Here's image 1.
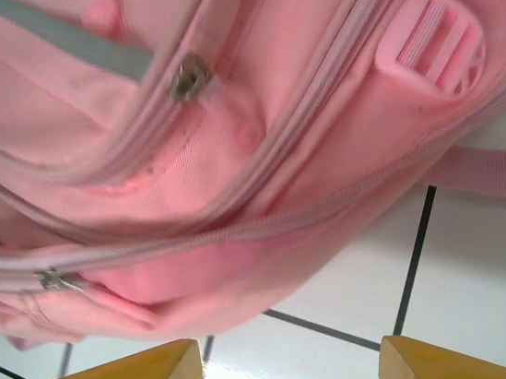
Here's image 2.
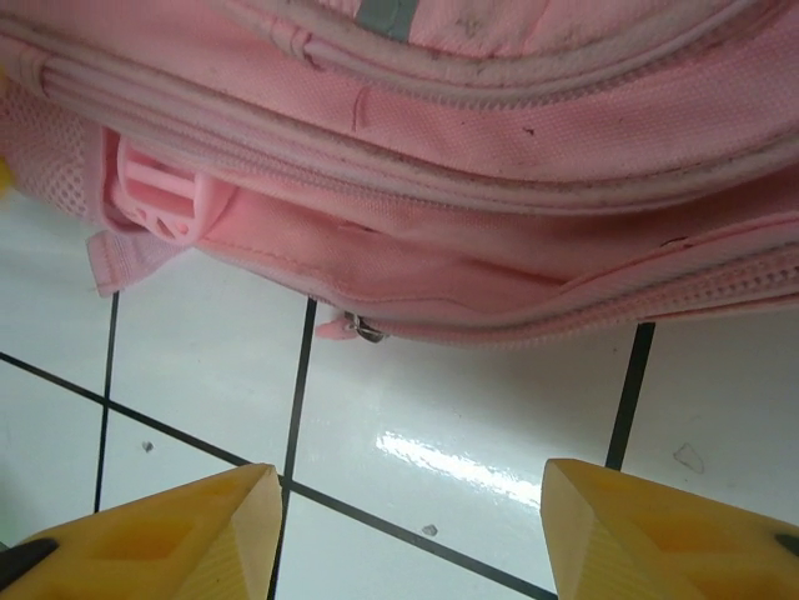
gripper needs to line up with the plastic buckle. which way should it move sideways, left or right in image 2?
Left
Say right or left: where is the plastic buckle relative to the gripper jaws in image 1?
Right
